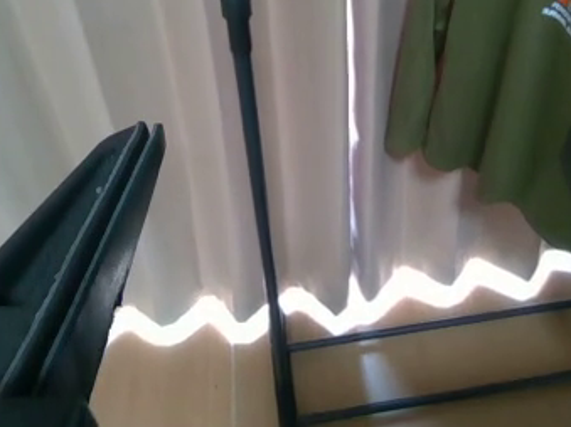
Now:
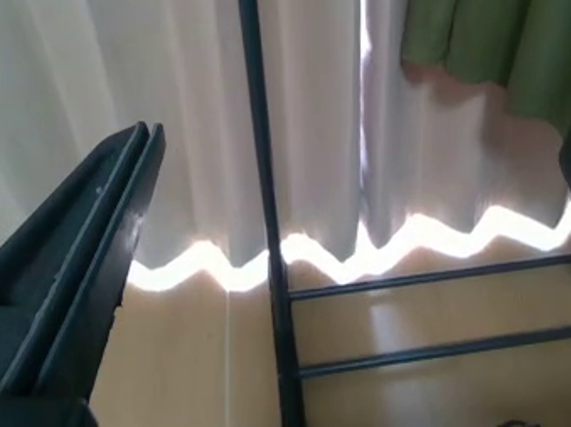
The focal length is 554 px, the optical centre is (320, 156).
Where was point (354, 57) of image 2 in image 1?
[343, 146]
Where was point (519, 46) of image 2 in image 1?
[486, 144]
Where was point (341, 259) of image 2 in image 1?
[335, 312]
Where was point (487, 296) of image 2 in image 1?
[467, 345]
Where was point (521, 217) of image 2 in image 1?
[498, 270]
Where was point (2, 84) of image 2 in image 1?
[32, 176]
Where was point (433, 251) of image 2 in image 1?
[419, 302]
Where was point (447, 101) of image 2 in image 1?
[427, 174]
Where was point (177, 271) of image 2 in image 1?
[186, 326]
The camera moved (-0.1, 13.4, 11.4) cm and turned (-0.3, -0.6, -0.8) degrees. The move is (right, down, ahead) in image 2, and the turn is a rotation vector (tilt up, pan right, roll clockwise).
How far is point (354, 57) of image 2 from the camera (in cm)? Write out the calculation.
In image 1: (343, 146)
Lens distortion: small
With the camera's turn undone = (343, 146) rotated by (0.3, 0.6, 0.8) degrees = (349, 143)
Disparity in y = 143 − 57 = 86 px
Pixels from centre = 143 − 156 = -13 px
Depth = (focal length × move down − pixels from centre × move ahead) / disparity = (554 × 13.4 − (-13) × 11.4) / 86 = (7423.6 − (-148.2)) / 86 = 7571.8 / 86 = 88.0 cm
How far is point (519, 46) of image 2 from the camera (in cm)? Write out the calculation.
In image 1: (486, 144)
Lens distortion: small
With the camera's turn undone = (486, 144) rotated by (0.3, 0.6, 0.8) degrees = (493, 143)
Disparity in y = 143 − 46 = 97 px
Pixels from centre = 143 − 156 = -13 px
Depth = (focal length × move down − pixels from centre × move ahead) / disparity = (554 × 13.4 − (-13) × 11.4) / 97 = (7423.6 − (-148.2)) / 97 = 7571.8 / 97 = 78.1 cm
